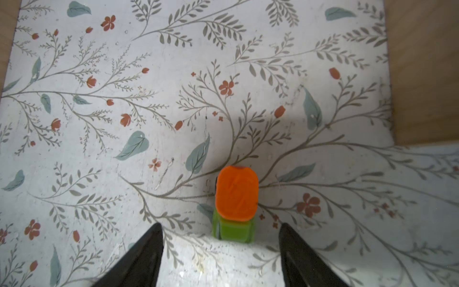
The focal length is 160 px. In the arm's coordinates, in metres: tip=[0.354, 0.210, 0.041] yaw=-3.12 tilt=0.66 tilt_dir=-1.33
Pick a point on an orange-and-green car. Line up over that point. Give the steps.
Orange-and-green car: pixel (236, 201)
Where the gripper would land: (219, 231)
Gap right in the picture ≈ 0.010 m
Gap up in the picture ≈ 0.017 m
Picture right, in the arm's axes = (cos(yaw), sin(yaw)) = (cos(-3.12), sin(-3.12)) = (-1.000, -0.022)
Picture up, in the arm's axes = (-sin(yaw), cos(yaw)) = (0.022, -1.000)
Move = gap right × picture right + gap up × picture up = 0.010 × (-1.000, -0.022) + 0.017 × (0.022, -1.000) = (-0.010, -0.017) m
Goal = tip + move = (0.354, 0.210) + (-0.010, -0.017) = (0.344, 0.193) m
Distance to move = √((-0.010)² + (-0.017)²) = 0.01972 m
Lined up already (within 0.02 m)? 0.01972 < 0.02, so yes
